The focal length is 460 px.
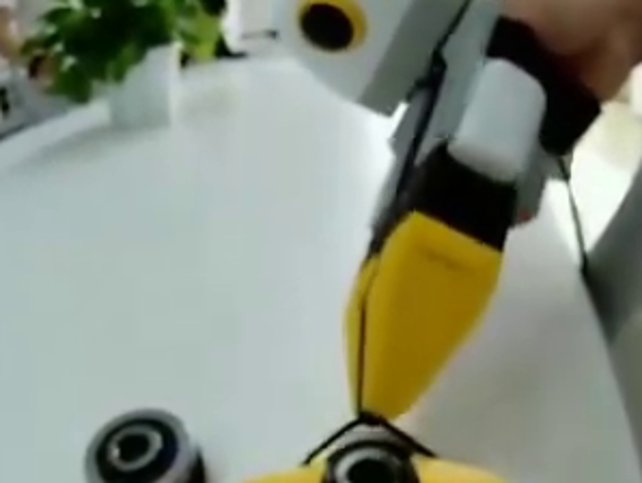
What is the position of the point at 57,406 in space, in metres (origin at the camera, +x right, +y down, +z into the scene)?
(-0.124, 0.075, 0.178)

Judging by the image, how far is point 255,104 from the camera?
0.756 meters

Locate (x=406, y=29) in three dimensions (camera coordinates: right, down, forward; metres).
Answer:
(0.029, -0.077, 0.151)

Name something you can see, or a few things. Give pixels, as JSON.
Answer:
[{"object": "rubber ring", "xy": [365, 423]}]

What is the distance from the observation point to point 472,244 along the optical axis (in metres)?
0.106

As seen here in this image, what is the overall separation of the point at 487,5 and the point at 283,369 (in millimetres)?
162

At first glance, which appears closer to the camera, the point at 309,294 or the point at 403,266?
the point at 403,266

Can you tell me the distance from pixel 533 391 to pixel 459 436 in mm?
38

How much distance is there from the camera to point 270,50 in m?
1.884

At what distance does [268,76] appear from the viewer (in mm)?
1090

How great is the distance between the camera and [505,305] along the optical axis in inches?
8.34

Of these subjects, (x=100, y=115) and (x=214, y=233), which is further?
(x=100, y=115)

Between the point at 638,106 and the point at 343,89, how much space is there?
427.6 centimetres

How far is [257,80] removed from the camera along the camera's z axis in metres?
1.047

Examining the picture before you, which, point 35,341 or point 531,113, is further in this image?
point 35,341

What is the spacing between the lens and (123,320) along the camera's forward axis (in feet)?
0.775

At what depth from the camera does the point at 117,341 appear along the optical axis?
0.719 feet

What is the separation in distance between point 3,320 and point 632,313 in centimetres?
37.5
